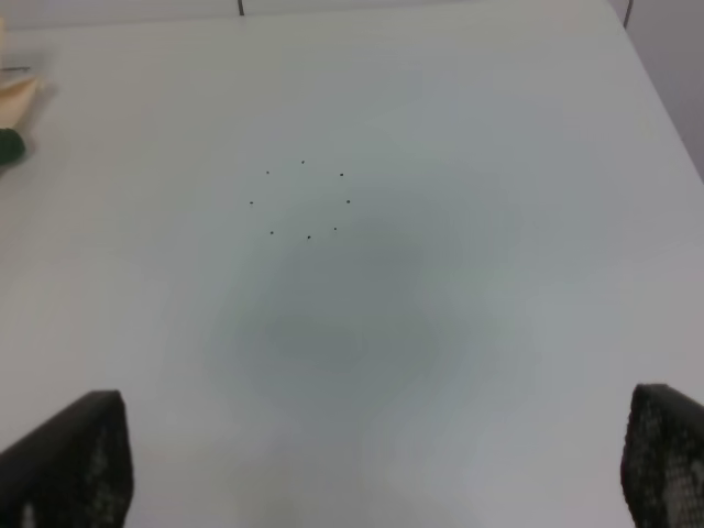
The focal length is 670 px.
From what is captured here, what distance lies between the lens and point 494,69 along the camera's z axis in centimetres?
62.4

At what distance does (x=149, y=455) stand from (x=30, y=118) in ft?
1.19

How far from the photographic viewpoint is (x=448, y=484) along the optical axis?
0.37 meters

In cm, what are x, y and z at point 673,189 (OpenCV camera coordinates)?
(24.3, -5.7, 51.4)

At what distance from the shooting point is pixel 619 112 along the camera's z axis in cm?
57.6

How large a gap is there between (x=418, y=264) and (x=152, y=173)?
0.767ft

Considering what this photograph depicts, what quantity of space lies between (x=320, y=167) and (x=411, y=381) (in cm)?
21.0

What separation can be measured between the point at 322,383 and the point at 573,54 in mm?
415

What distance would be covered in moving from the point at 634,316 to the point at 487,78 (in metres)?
0.28

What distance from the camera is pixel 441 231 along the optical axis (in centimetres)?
49.4

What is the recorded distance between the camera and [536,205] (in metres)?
0.51

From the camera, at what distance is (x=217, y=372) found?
423 mm

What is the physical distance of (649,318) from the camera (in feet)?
1.44

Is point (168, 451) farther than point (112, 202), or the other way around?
point (112, 202)

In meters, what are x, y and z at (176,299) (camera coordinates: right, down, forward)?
(-0.122, 0.024, 0.462)

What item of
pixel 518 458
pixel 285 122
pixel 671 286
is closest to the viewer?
pixel 518 458

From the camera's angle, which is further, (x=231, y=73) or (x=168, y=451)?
(x=231, y=73)

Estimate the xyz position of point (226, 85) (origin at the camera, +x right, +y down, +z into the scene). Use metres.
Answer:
(-0.119, -0.167, 0.624)

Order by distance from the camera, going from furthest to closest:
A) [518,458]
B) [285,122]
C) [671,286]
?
1. [285,122]
2. [671,286]
3. [518,458]

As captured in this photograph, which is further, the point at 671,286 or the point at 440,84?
the point at 440,84

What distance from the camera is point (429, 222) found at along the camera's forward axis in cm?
50.0

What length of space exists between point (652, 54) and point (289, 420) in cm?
53.7

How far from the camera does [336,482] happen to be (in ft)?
1.23
